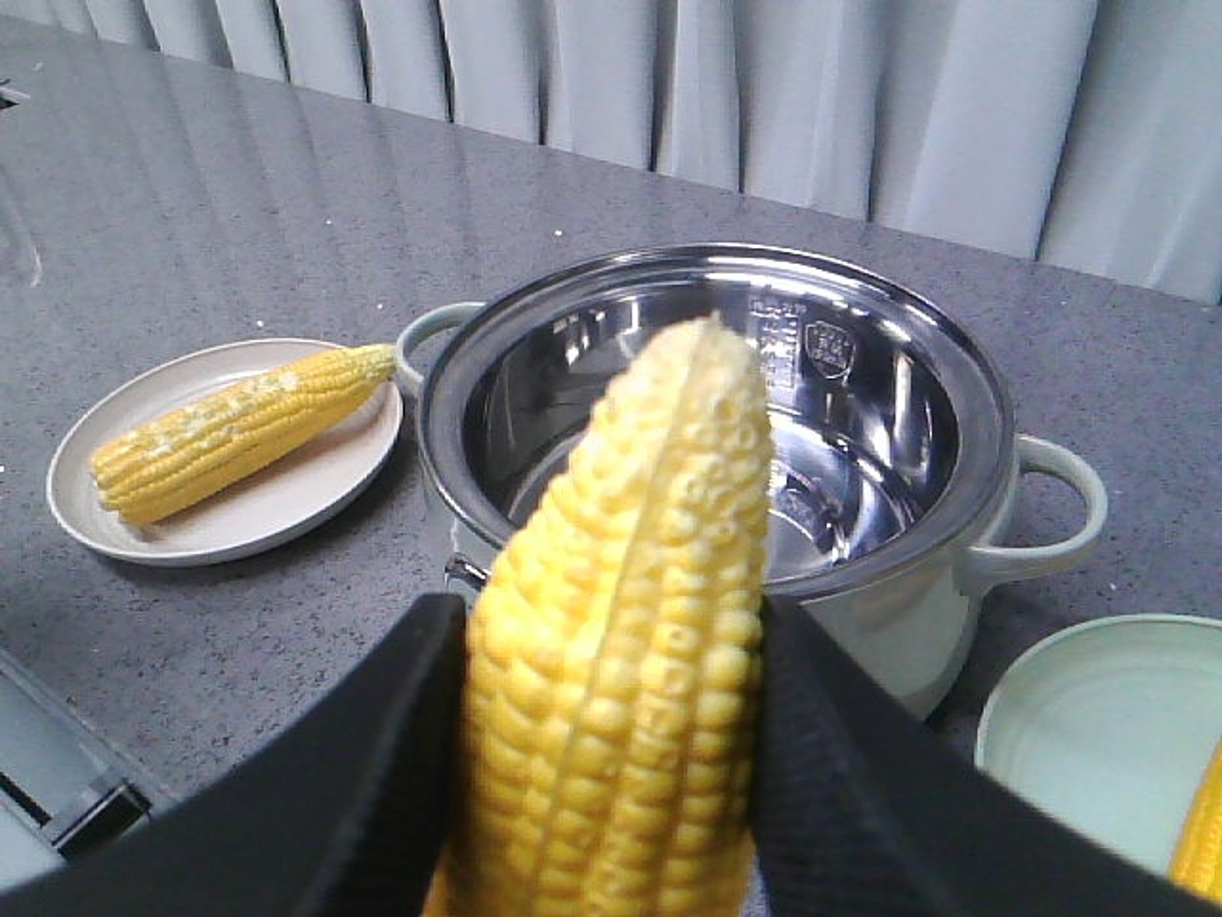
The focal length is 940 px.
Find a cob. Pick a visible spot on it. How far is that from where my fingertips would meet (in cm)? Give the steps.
Where the fingertips would meet: pixel (614, 654), depth ≈ 12.0 cm
Cob: pixel (201, 447), depth ≈ 51.2 cm
Forward = object depth - fingertip depth = 51.2 - 12.0 = 39.2 cm
Right of the fingertips ≈ -22.4 cm
Down from the fingertips ≈ -1.4 cm
Total distance = √(forward² + right² + down²) = √(39.2² + (-22.4)² + (-1.4)²) = 45.2 cm
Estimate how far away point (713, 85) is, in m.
0.772
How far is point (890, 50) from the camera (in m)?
0.683
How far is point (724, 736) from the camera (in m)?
0.100
